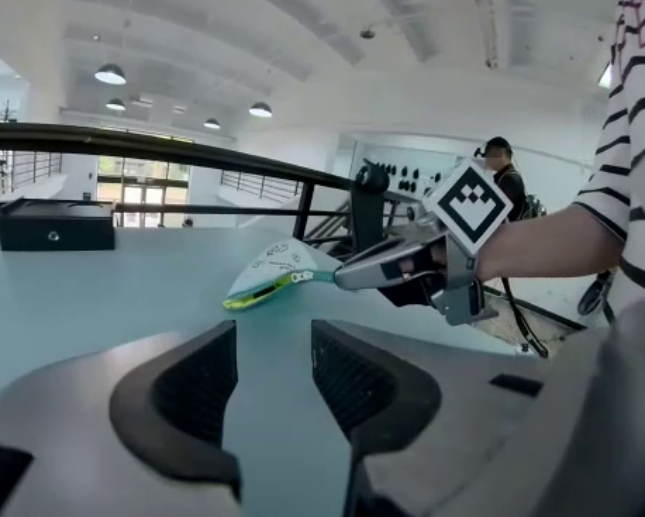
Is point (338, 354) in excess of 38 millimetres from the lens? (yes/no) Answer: yes
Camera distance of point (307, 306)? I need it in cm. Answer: Maybe 38.6 centimetres.
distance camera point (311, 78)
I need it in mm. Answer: 4274 millimetres from the camera.
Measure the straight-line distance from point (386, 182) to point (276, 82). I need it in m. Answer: About 5.397 metres, straight-line.
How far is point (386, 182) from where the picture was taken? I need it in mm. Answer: 1278 millimetres.
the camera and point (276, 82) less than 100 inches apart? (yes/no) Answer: no
